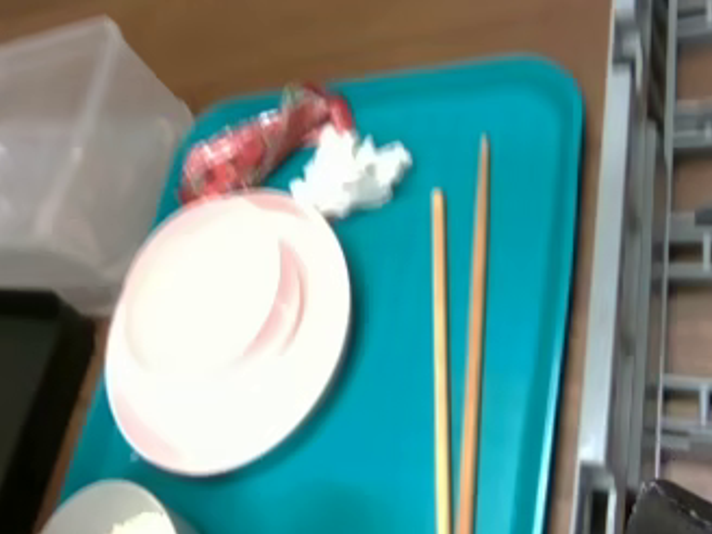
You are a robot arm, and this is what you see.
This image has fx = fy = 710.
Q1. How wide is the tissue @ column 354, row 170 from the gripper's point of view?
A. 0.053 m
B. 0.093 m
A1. A. 0.053 m

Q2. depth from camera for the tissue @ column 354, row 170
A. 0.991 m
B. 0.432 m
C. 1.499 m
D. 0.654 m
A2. B. 0.432 m

